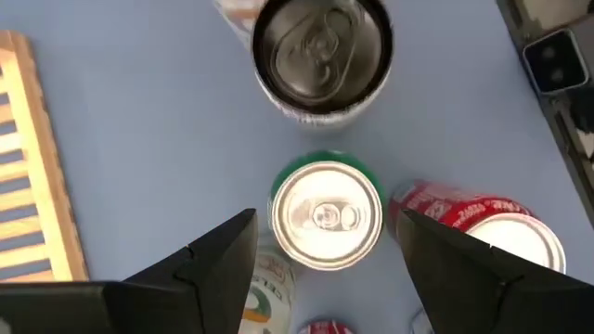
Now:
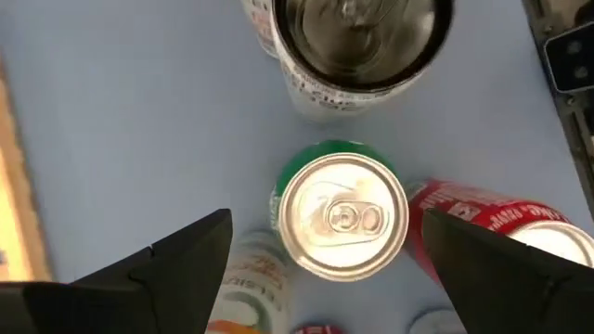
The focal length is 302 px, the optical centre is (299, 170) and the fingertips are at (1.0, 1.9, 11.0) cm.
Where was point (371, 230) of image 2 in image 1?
[350, 226]
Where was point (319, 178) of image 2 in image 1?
[305, 184]
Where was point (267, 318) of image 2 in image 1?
[268, 305]
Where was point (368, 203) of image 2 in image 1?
[347, 203]
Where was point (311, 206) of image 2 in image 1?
[298, 207]
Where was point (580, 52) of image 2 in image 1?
[554, 57]
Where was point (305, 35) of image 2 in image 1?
[279, 73]
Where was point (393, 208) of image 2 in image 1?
[369, 207]
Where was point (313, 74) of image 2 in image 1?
[287, 103]
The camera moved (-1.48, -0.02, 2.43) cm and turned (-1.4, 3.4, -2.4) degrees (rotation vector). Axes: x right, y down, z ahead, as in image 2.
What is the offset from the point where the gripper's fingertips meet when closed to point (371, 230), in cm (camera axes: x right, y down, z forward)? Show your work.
Same point in image 1: (350, 226)
Lens distortion: small
With the camera's turn undone = (350, 226) rotated by (1.4, -3.4, 2.4) degrees = (329, 220)
Shift in x = 329 - 371 = -42 px
Pixels from centre = 329 - 299 = 30 px
Depth = (focal length * move right - pixels from centre * move ahead) / shift = (302 * (-1.48) - 30 * 2.43) / (-42) = (-446.96 - 72.9) / (-42) = -519.86 / (-42) = 12.4 cm
Right of the camera = (x - centre x) * depth / focal length = (371 - 299) * 12.4 / 302 = 3.0 cm
Down from the camera = (y - centre y) * depth / focal length = (230 - 170) * 12.4 / 302 = 2.5 cm
Offset = (right, down, depth) - fingertips = (3.0, 2.5, 12.4) - (1.0, 1.9, 11.0) = (2.0, 0.6, 1.4) cm
Would closing now pinch that exact spot? maybe
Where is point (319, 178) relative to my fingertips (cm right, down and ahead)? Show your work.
Same point in image 1: (305, 184)
Lens distortion: small
With the camera's turn undone = (305, 184) rotated by (1.4, -3.4, 2.4) degrees = (287, 176)
Shift in x = 287 - 319 = -32 px
Pixels from centre = 287 - 299 = -12 px
Depth = (focal length * move right - pixels from centre * move ahead) / shift = (302 * (-1.48) - (-12) * 2.43) / (-32) = (-446.96 - (-29.16)) / (-32) = -417.8 / (-32) = 13.1 cm
Right of the camera = (x - centre x) * depth / focal length = (319 - 299) * 13.1 / 302 = 0.9 cm
Down from the camera = (y - centre y) * depth / focal length = (178 - 170) * 13.1 / 302 = 0.3 cm
Offset = (right, down, depth) - fingertips = (0.9, 0.3, 13.1) - (1.0, 1.9, 11.0) = (-0.1, -1.6, 2.1) cm
Would closing now pinch that exact spot? no
